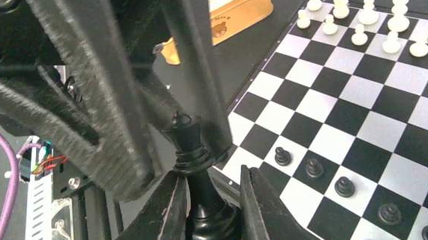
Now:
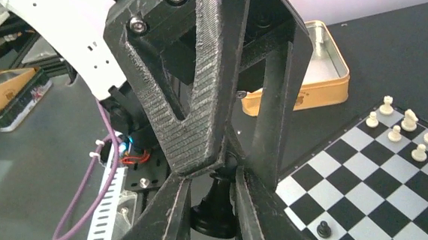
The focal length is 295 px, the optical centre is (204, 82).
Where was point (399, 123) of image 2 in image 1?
[330, 12]
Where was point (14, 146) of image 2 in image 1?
out of view
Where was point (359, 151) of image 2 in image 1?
[298, 58]
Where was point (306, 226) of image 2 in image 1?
[263, 160]
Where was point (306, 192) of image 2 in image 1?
[254, 123]
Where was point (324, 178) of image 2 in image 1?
[269, 100]
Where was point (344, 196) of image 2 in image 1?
[295, 111]
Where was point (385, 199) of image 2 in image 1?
[338, 98]
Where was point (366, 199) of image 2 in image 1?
[318, 105]
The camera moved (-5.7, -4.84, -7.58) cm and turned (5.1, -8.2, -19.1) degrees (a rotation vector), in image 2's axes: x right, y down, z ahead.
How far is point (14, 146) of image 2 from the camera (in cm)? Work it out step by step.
Match in image 1: out of view, so can't triangulate
Depth: about 62.7 cm
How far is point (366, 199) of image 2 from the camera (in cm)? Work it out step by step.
Match in image 1: (318, 105)
Lens distortion: small
Corrected for the turn = (318, 105) rotated by (-5.1, 8.2, 19.1) degrees = (351, 180)
Parallax in y = 180 - 199 = -19 px
Pixels from centre = 180 - 82 = 98 px
Depth = (focal length * move down - pixels from centre * move ahead) / parallax = (295 * (-4.84) - 98 * (-7.58)) / (-19) = (-1427.8 - (-742.84)) / (-19) = -684.96 / (-19) = 36.1 cm
